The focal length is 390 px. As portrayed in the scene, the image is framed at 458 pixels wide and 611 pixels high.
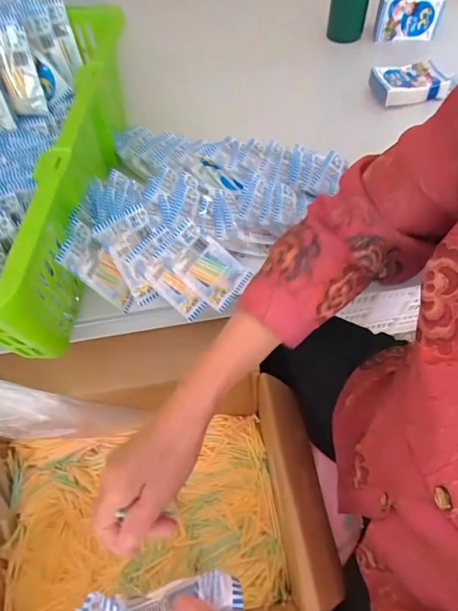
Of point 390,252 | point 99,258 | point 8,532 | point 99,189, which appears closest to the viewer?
point 390,252

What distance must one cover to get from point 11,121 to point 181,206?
0.25m

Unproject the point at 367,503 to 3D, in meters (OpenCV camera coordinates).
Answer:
(0.138, 0.198, 0.389)

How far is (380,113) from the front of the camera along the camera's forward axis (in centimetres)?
65.2

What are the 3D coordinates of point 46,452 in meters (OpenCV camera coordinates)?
(-0.273, 0.220, 0.579)

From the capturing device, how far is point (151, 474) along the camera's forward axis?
11.61 inches

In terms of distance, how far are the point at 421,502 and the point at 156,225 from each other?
0.38 meters

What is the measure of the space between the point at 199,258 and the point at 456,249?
283mm

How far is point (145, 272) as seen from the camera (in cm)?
44.7

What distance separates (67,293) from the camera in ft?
1.38

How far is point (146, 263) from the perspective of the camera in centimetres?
44.7

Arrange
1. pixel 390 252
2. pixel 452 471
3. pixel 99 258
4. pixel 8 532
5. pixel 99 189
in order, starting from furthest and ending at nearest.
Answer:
pixel 8 532 → pixel 99 189 → pixel 99 258 → pixel 390 252 → pixel 452 471

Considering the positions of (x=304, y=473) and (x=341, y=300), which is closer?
(x=341, y=300)

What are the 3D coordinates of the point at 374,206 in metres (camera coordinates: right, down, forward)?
(0.111, -0.075, 0.295)

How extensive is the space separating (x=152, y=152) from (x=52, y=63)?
0.17m

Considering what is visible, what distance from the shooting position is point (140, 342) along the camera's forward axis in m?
0.50

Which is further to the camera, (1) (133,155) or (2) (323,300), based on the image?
(1) (133,155)

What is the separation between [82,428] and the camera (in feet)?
1.68

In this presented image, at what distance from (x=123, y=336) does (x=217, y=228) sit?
0.608 ft

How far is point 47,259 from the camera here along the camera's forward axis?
14.55 inches

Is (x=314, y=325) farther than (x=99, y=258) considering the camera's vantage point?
No

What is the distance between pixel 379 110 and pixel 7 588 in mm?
908

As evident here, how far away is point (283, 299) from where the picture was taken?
32.9 centimetres
